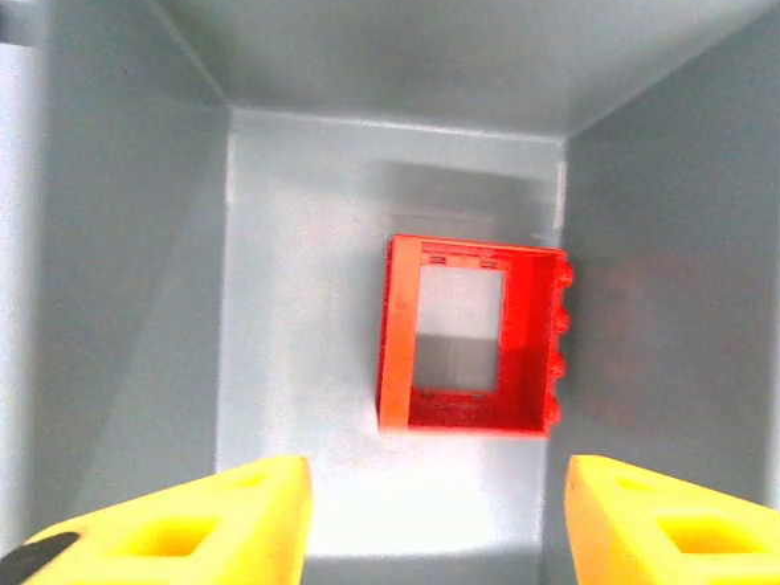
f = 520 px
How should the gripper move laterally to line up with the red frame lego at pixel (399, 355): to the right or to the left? left
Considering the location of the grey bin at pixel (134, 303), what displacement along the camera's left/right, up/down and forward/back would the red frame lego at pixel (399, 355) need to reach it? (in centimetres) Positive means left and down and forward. (5.8, -1.8, -5.0)
